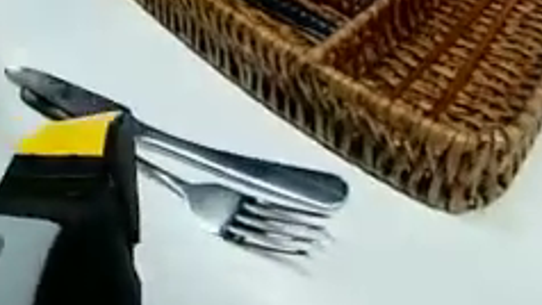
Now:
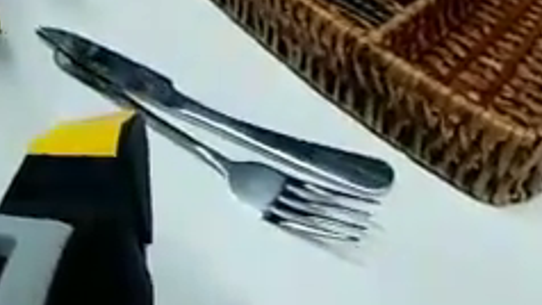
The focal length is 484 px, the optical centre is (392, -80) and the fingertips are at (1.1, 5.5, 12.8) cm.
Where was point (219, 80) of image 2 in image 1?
[176, 106]
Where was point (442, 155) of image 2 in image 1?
[393, 166]
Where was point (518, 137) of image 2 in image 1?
[459, 143]
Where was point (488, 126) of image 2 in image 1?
[429, 133]
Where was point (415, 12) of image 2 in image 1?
[358, 26]
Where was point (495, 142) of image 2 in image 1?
[440, 149]
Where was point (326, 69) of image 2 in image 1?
[276, 88]
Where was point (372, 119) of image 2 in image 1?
[323, 134]
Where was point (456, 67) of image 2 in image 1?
[408, 77]
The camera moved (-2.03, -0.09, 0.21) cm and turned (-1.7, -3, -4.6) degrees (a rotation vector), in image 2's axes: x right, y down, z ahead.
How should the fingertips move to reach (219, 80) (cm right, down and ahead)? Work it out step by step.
Same point in image 1: (176, 106)
Lens distortion: too large to triangulate
Depth ≈ 23.6 cm
Right of the camera ≈ -9.2 cm
Down from the camera ≈ 8.6 cm
From the fingertips = (right, down, depth) - fingertips = (-9.2, 8.6, 23.6) - (1.1, 5.5, 12.8) = (-10.3, 3.1, 10.8) cm
Between the fingers? no
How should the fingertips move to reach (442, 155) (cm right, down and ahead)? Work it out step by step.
Same point in image 1: (393, 166)
Lens distortion: too large to triangulate
Depth ≈ 19.1 cm
Right of the camera ≈ 2.2 cm
Down from the camera ≈ 10.3 cm
From the fingertips = (right, down, depth) - fingertips = (2.2, 10.3, 19.1) - (1.1, 5.5, 12.8) = (1.1, 4.8, 6.3) cm
Between the fingers? no
